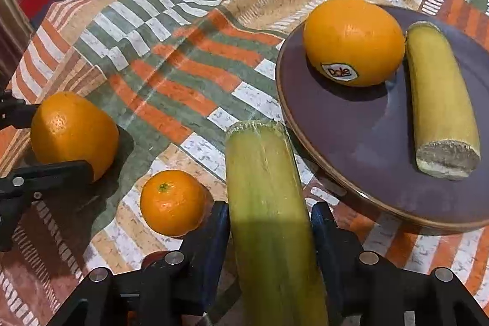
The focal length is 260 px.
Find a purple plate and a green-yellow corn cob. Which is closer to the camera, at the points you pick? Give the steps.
Purple plate: at (358, 131), depth ≈ 13.5 cm
Green-yellow corn cob: at (281, 284), depth ≈ 8.2 cm
Comparison: 8.2 < 13.5
Answer: green-yellow corn cob
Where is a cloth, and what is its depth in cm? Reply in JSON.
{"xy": [172, 47], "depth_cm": 19.2}
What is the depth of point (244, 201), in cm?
10.2
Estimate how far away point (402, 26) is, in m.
0.171
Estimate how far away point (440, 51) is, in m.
0.129
